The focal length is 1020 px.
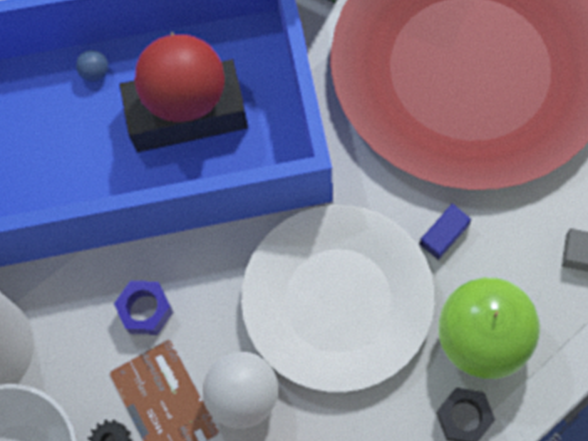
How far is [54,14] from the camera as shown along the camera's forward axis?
86.0 cm

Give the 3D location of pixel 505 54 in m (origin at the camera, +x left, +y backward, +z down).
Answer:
(-0.186, -0.888, -0.146)

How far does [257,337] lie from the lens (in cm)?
80.0

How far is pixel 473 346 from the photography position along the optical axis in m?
0.743

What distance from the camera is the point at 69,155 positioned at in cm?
87.7

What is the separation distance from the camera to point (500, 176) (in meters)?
0.833

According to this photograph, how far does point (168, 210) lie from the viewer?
80.3 cm

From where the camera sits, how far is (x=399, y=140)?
33.65 inches

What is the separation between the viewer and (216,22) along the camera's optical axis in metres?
0.913

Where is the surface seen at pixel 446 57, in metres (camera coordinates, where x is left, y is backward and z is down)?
(-0.134, -0.889, -0.143)
